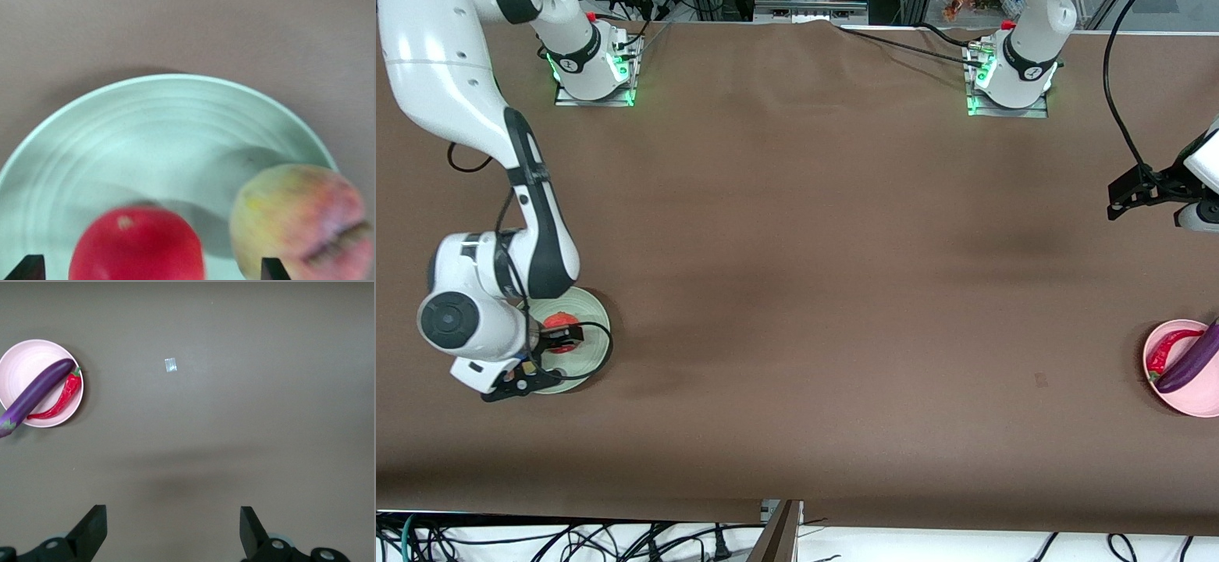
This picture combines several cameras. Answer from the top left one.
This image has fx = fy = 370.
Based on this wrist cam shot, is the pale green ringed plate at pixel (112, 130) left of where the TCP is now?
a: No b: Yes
b
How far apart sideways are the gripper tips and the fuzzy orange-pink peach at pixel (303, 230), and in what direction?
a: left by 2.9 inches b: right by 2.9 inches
b
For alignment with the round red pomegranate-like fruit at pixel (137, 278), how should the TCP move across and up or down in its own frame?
left by 0.3 inches; down by 0.3 inches
